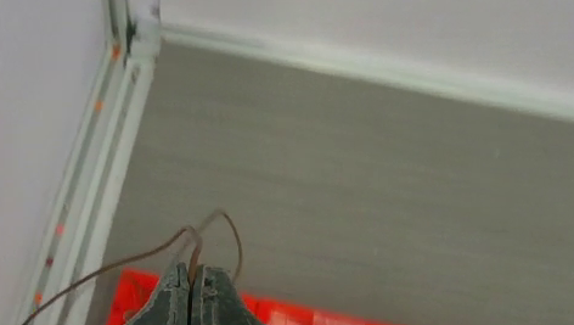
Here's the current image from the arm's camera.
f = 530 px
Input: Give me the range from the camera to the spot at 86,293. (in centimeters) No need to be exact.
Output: 50 centimeters
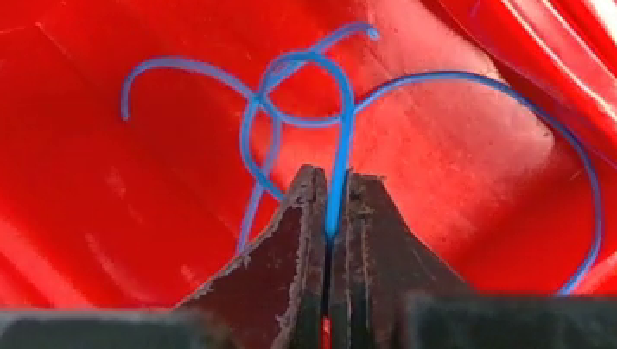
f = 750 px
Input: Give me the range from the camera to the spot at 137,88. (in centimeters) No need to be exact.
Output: 23 centimeters
